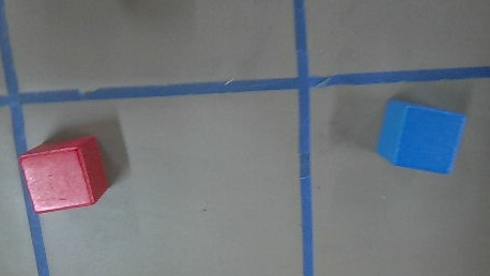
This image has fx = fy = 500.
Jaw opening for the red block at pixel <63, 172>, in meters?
Maybe 0.06 m.
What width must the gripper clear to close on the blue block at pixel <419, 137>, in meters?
Close to 0.07 m.
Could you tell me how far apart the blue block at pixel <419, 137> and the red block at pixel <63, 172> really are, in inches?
roughly 11 in
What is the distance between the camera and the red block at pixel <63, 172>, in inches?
15 in or so.
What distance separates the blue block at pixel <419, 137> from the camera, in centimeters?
Roughly 40 cm.
